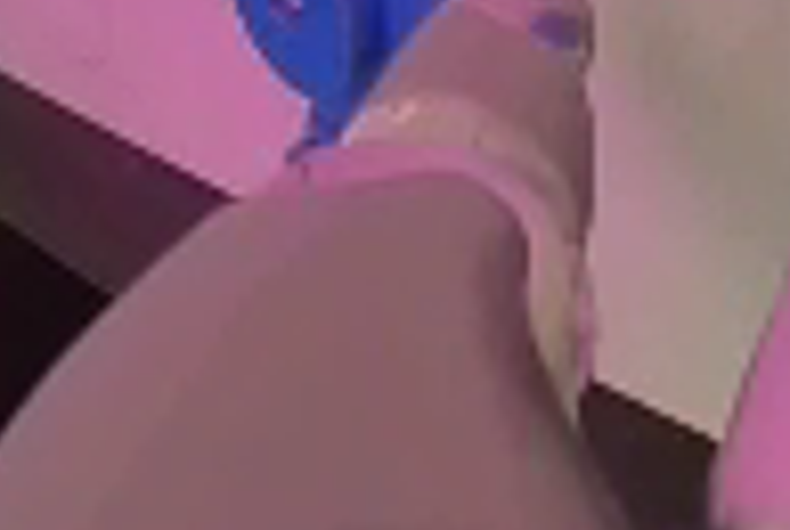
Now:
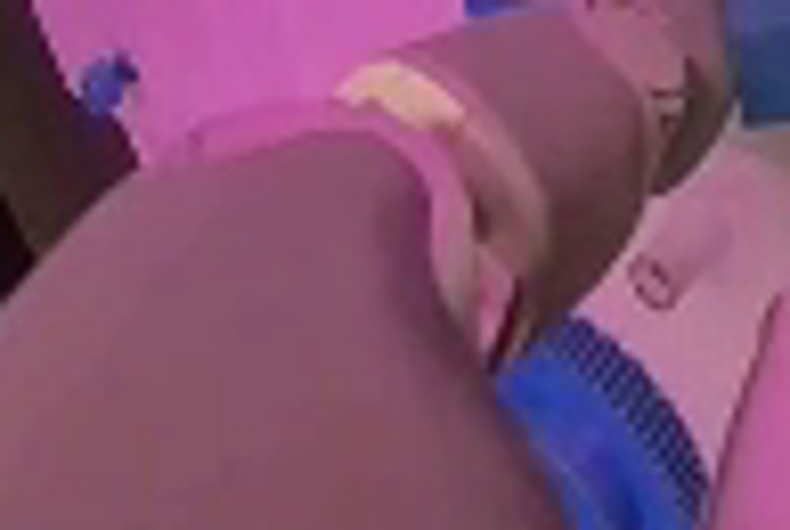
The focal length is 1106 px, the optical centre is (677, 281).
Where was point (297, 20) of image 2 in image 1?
out of view
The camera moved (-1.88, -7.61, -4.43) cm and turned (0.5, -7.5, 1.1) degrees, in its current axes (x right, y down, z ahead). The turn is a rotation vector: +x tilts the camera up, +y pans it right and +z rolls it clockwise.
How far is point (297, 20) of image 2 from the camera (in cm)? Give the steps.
Match in image 1: out of view, so can't triangulate
Depth by eye: about 24.5 cm
